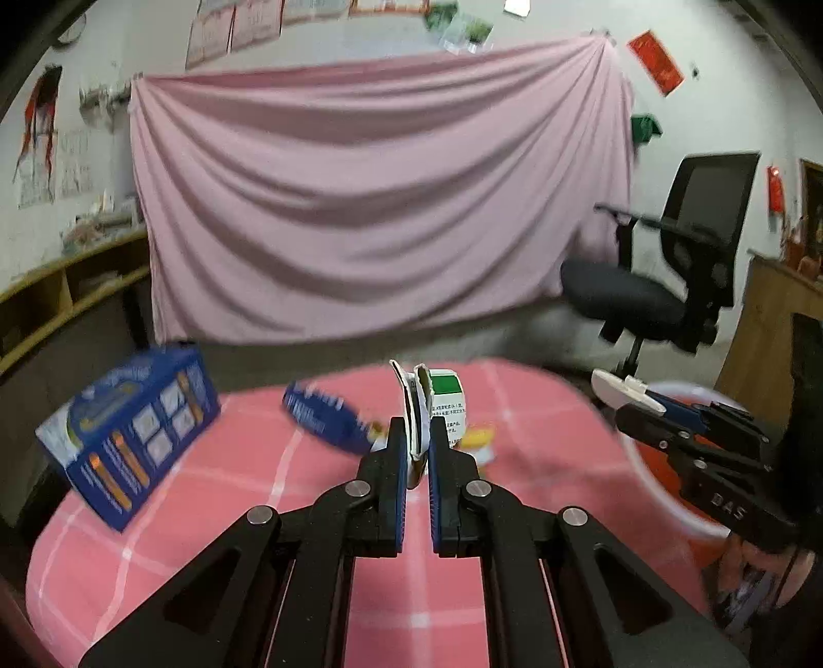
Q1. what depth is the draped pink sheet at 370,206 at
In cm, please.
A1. 89.4 centimeters

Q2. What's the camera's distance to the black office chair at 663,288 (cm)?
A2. 68.5 centimeters

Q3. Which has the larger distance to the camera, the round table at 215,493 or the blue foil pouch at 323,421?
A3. the blue foil pouch

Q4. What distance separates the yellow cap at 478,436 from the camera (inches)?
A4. 10.3 inches

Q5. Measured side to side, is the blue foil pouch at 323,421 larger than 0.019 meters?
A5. yes

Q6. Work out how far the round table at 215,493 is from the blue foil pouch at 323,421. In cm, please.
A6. 11.9 centimeters

